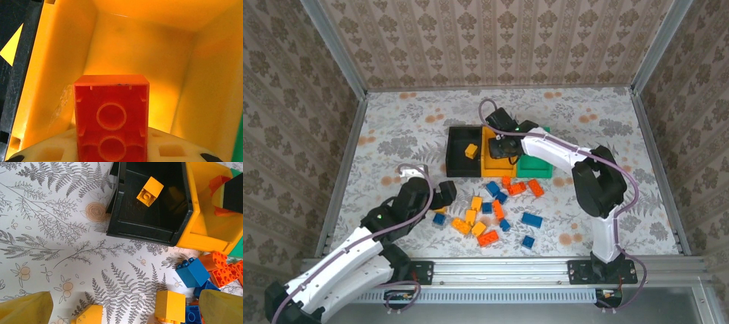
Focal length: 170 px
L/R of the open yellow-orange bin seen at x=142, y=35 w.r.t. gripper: right
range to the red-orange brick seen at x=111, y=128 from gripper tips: 1.2 inches
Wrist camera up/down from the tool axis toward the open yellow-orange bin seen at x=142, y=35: up
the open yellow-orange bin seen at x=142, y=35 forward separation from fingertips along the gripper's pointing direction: 3.6 inches
